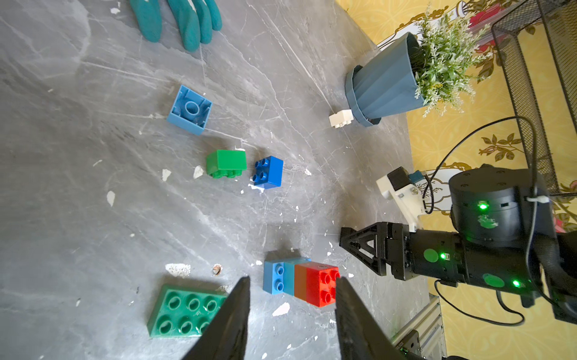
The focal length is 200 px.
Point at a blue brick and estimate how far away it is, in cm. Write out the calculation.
Location: (189, 114)
Edges: (183, 128), (198, 94)
Span in pixels = √((198 - 183)² + (128 - 94)²) = 37 px
Actual span ≈ 3.6 cm
Distance = focal length × actual span / span in pixels = 200 × 3.6 / 37 = 19.5 cm
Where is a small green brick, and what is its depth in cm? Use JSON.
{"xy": [185, 310], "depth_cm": 17.0}
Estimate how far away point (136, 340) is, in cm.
16.2
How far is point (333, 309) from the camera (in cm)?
31.4
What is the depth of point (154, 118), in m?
0.19
